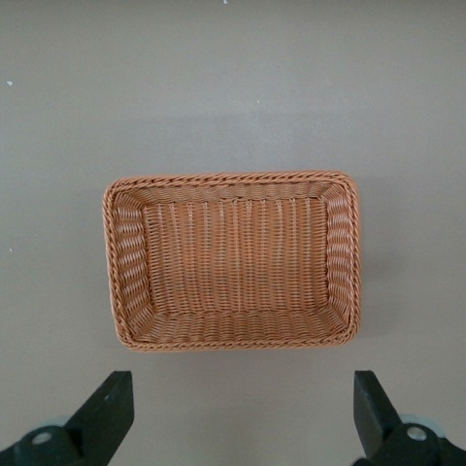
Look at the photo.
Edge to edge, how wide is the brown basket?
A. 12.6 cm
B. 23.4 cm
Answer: B
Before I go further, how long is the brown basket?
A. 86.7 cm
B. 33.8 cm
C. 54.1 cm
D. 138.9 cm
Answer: B
